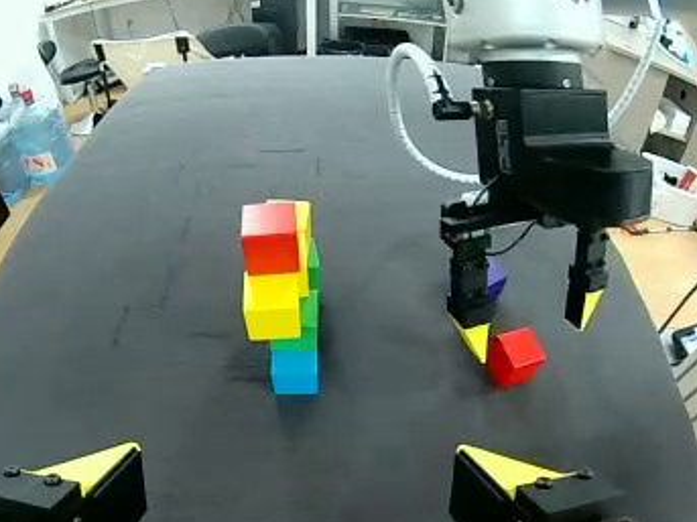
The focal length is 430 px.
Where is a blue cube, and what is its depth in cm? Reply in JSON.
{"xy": [291, 366], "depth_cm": 27.2}
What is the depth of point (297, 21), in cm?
209.7
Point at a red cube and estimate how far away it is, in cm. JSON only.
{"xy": [269, 224], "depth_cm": 22.9}
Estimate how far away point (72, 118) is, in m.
2.29
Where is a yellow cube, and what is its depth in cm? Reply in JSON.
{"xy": [269, 321], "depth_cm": 23.6}
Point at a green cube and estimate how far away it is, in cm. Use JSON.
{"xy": [309, 328], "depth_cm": 25.9}
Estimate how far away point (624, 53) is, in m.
1.21
